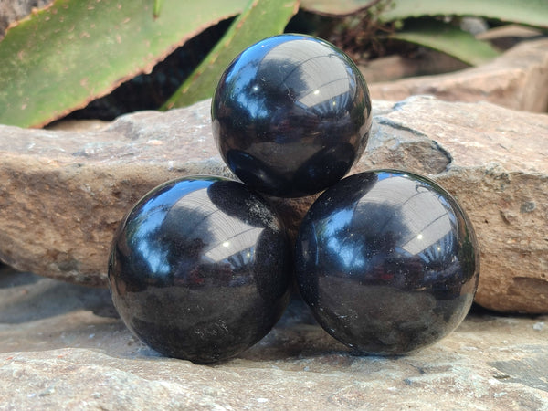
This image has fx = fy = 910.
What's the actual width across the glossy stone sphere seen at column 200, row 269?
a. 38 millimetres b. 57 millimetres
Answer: b.
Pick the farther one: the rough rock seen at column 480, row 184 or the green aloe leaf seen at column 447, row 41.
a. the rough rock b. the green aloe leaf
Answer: b.
